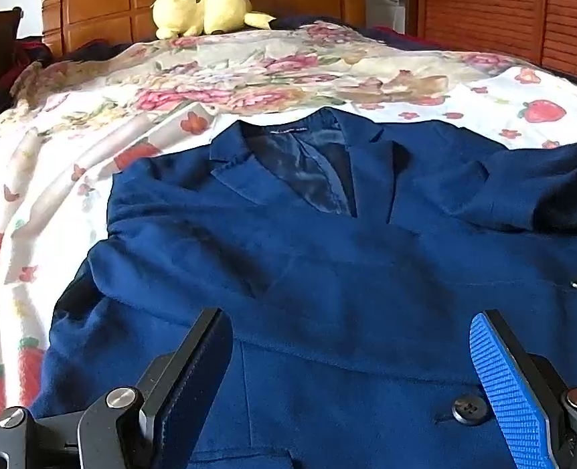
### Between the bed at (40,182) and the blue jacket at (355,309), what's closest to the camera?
blue jacket

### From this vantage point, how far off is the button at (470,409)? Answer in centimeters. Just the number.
17.7

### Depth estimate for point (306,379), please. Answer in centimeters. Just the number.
21.1

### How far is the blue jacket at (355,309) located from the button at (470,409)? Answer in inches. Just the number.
3.7

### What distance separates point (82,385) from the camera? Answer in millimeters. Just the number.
205

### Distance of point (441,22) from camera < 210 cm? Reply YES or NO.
YES

